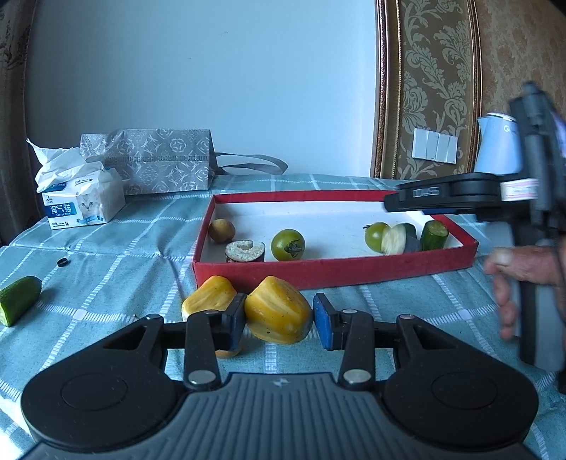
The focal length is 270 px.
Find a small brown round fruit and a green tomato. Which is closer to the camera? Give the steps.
Small brown round fruit: pixel (221, 229), depth ≈ 29.5 cm
Green tomato: pixel (287, 245), depth ≈ 25.4 cm
Comparison: 25.4 < 29.5
Answer: green tomato
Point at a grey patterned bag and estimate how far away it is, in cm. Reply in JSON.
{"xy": [156, 160], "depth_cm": 45.4}
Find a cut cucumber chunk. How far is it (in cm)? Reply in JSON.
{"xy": [435, 232], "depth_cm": 27.2}
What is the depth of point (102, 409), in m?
0.041
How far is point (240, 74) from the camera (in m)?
0.647
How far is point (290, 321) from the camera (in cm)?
12.7
